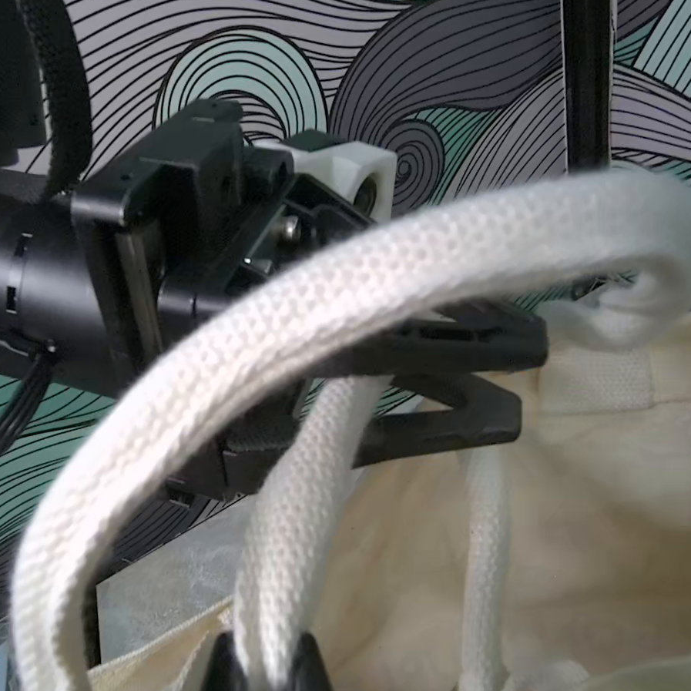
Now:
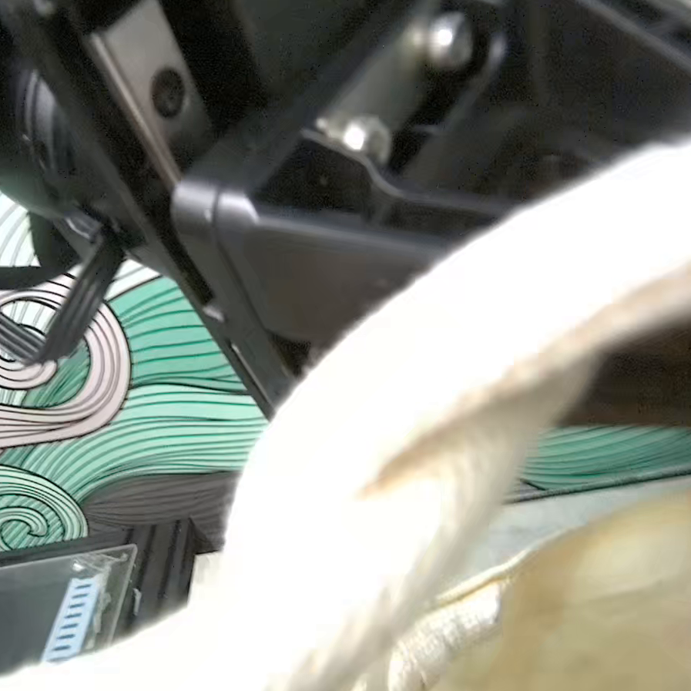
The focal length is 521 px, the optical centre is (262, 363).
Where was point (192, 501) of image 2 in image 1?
hidden
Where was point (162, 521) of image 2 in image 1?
hidden
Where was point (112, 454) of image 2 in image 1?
out of view
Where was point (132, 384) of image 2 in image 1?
out of view
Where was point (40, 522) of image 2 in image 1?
out of view
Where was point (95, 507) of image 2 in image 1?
out of view
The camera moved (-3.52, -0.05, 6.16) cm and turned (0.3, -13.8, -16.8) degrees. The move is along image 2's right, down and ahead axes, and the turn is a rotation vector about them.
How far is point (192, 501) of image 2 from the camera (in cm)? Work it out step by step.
Match in image 1: hidden, so can't triangulate
Depth ~ 60.2 cm
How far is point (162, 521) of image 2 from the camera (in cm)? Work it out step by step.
Match in image 1: hidden, so can't triangulate
Depth ~ 61.7 cm
